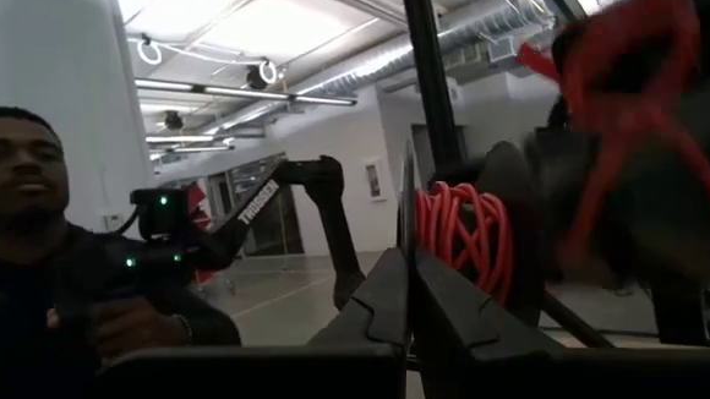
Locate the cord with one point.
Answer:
(467, 240)

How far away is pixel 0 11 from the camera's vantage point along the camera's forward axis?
6.631 feet

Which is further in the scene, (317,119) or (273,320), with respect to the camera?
(317,119)

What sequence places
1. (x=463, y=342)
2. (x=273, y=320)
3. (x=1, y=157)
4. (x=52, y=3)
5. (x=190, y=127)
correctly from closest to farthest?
1. (x=463, y=342)
2. (x=1, y=157)
3. (x=52, y=3)
4. (x=273, y=320)
5. (x=190, y=127)

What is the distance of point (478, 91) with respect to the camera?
5447 millimetres

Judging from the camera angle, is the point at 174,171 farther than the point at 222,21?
Yes

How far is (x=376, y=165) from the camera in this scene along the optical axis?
5.712 m

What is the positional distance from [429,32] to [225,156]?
5.616 meters

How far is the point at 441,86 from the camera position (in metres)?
0.619

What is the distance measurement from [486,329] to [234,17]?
14.286 feet

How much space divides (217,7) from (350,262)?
3656 millimetres

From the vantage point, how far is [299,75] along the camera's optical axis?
17.114 feet

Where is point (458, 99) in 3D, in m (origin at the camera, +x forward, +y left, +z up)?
(5.525, -1.456, 1.402)

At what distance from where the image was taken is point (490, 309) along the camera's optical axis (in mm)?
70

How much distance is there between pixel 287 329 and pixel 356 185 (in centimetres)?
282.3

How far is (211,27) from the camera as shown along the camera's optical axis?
12.837ft

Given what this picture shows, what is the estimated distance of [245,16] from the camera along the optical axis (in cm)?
389.6

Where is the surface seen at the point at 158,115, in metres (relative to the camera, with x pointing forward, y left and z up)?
(5.412, 2.636, 1.127)
